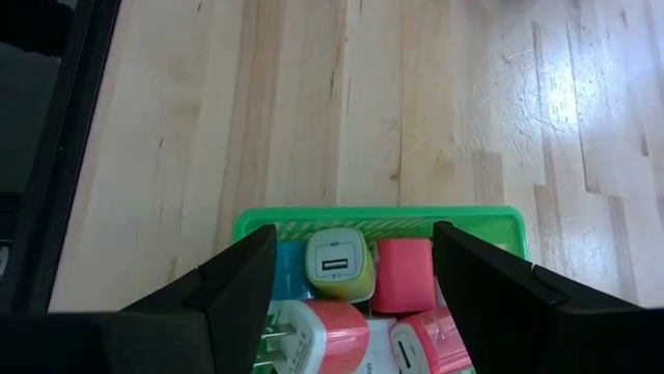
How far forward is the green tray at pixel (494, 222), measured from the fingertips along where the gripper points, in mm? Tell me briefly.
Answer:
Approximately 75 mm.
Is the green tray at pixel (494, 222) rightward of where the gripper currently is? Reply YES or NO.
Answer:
YES
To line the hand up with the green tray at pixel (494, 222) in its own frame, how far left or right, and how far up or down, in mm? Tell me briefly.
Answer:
The gripper should go 82 mm right and 32 mm down.
